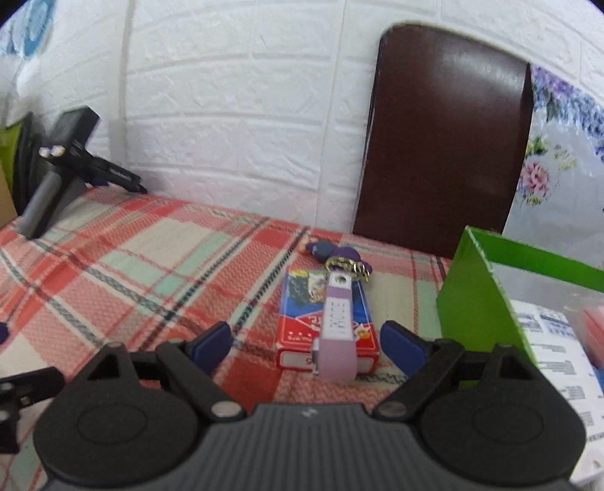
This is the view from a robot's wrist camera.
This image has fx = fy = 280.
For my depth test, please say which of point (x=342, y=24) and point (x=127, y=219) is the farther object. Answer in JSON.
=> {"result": "point (x=127, y=219)"}
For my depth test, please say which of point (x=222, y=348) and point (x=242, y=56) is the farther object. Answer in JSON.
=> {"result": "point (x=242, y=56)"}
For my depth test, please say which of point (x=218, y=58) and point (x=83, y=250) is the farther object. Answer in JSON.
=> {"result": "point (x=218, y=58)"}
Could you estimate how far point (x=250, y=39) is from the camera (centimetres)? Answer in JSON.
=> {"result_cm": 24.0}
